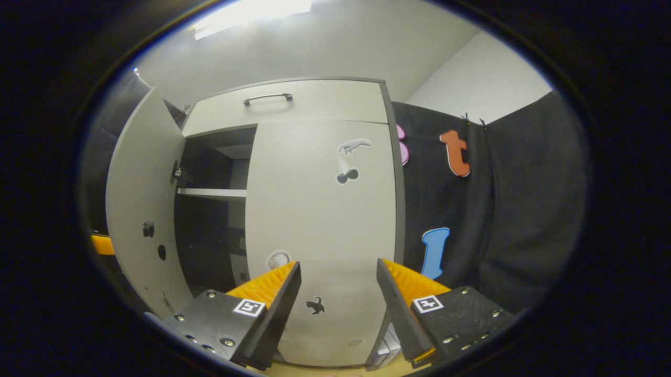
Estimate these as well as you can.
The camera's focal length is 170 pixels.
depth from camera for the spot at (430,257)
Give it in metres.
0.613 m.
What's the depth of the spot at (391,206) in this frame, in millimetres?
269 mm.
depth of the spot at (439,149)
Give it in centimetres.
65.0 cm.
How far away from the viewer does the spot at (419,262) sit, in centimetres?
61.3 cm.
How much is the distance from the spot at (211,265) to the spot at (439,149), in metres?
1.046 m.
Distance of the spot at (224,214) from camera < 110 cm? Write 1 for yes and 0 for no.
1
